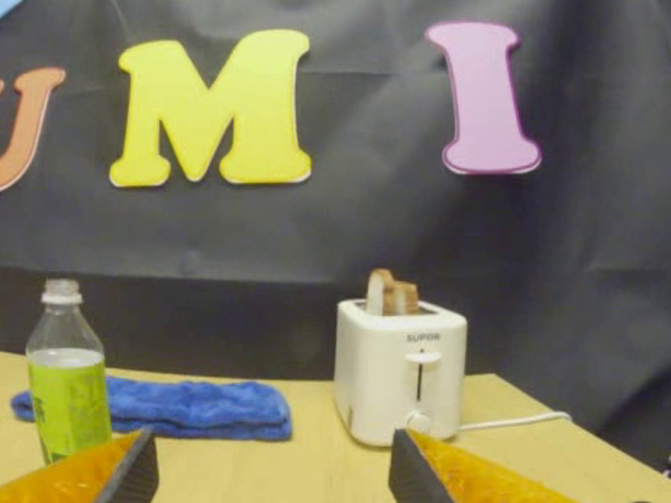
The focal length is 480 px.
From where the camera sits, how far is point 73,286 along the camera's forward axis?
0.313 m

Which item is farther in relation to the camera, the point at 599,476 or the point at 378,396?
the point at 378,396

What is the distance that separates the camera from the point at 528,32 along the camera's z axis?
69.6 cm

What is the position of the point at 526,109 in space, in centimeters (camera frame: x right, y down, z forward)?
(31.9, -25.7, 68.1)

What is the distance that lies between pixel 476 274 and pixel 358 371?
12.01 inches

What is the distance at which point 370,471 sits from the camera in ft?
1.372

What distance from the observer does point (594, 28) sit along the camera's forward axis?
2.206ft

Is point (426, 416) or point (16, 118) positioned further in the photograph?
point (16, 118)

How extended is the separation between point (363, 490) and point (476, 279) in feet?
1.396

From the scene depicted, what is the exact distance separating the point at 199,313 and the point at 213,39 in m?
0.576

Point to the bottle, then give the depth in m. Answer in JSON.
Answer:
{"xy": [67, 377], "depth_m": 0.286}

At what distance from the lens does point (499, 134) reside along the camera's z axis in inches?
26.73

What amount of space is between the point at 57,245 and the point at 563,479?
2.849 feet

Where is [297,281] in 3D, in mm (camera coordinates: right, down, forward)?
(-58, 54, 716)

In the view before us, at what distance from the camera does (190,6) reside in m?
0.791

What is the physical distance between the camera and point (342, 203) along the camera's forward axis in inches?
28.46

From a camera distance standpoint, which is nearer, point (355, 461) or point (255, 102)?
point (355, 461)

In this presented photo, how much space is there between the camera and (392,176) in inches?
28.22
